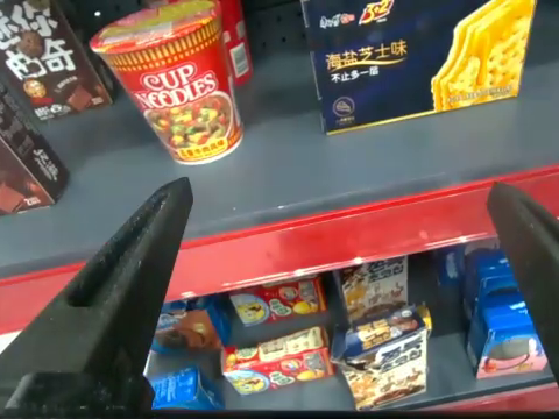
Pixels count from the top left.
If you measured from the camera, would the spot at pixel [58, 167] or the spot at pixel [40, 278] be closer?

spot at pixel [40, 278]

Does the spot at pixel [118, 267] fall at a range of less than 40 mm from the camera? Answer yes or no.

No

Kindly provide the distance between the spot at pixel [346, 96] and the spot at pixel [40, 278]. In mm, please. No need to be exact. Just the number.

250

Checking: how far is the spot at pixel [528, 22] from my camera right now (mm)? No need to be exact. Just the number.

261

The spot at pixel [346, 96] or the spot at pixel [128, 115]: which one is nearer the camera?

spot at pixel [346, 96]

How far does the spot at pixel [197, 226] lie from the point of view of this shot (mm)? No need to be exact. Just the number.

257

